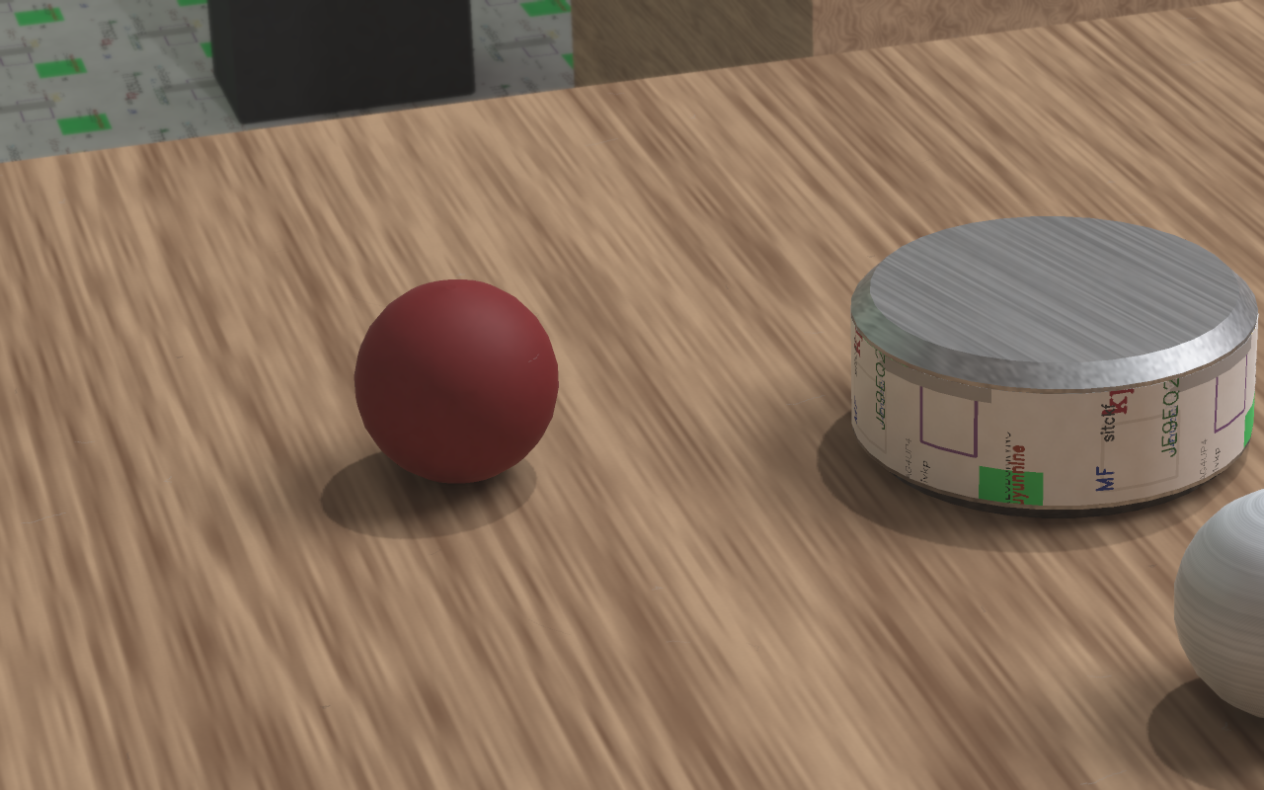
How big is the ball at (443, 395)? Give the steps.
Physical size: about 4.2 cm
Edge pixels: (390, 458), (522, 304)
Apparent size = sqrt((522 - 390)^2 + (458 - 304)^2) = 203 px
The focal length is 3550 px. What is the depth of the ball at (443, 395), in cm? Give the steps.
Distance from the camera = focal length * physical size / apparent size = 3550 * 4.2 / 203 = 73.4 cm
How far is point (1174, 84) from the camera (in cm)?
95.0
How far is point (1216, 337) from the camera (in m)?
0.721
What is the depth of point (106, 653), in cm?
68.7
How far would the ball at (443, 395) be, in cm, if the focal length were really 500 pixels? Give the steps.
Distance from the camera = focal length * physical size / apparent size = 500 * 4.2 / 203 = 10.3 cm
